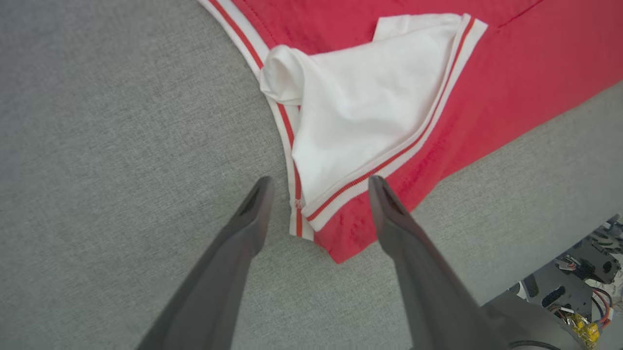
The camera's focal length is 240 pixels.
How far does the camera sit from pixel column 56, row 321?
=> Roughly 5.7 in.
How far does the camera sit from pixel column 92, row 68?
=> Roughly 5.3 in.
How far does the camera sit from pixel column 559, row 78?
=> Roughly 6.3 in.
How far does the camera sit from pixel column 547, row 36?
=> Roughly 6.2 in.
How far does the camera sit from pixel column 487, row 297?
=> Roughly 7.7 in.
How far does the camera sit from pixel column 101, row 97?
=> Roughly 5.4 in.
